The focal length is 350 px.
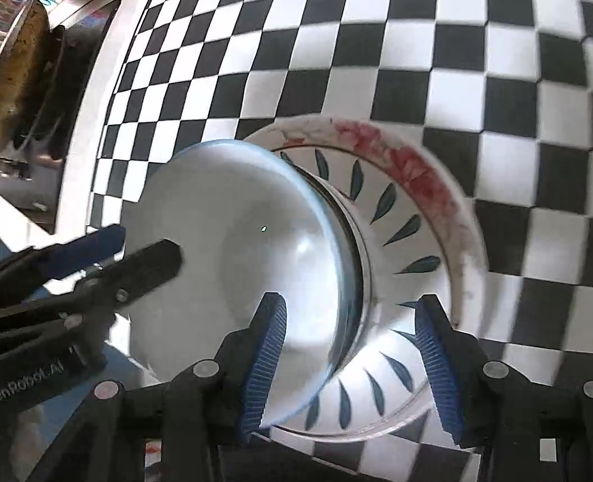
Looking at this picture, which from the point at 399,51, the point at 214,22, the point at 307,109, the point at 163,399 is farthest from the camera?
the point at 214,22

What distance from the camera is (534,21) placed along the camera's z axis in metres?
0.15

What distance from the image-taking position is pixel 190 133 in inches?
10.86

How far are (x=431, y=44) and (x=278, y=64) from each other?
4.40 inches

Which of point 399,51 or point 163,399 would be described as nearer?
point 163,399

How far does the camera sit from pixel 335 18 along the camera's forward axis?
0.21 m

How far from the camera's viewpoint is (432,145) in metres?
0.18

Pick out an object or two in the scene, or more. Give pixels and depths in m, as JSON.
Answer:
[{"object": "leaf plate", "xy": [397, 226], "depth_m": 0.183}, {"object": "floral plate", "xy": [408, 163], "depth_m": 0.176}]

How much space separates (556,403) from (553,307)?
11.4 cm

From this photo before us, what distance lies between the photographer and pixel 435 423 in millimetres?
186

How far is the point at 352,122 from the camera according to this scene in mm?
190

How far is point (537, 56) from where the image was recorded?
0.15 metres

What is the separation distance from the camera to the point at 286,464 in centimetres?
23.1

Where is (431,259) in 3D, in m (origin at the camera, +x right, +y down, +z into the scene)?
(0.071, 0.010, 0.174)

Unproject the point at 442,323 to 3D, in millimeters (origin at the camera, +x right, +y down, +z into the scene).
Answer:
(43, 26, 96)

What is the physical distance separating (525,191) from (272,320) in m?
0.15

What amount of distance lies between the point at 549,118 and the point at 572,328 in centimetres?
11.8

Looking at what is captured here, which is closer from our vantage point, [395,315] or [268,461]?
[395,315]
